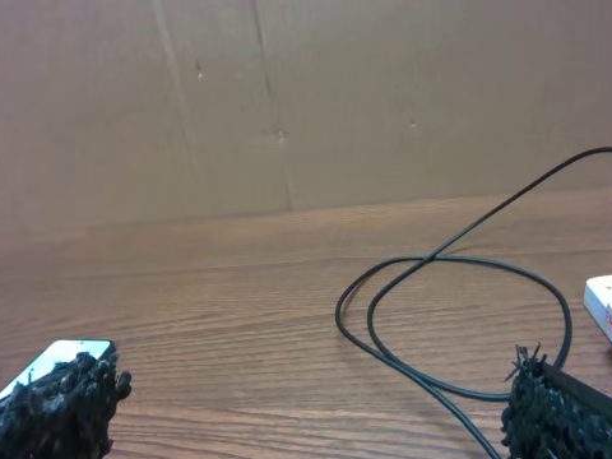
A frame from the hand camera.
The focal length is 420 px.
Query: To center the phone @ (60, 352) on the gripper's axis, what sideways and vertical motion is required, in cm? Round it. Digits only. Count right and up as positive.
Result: -26, -21
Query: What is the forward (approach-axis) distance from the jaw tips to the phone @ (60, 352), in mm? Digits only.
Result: 245
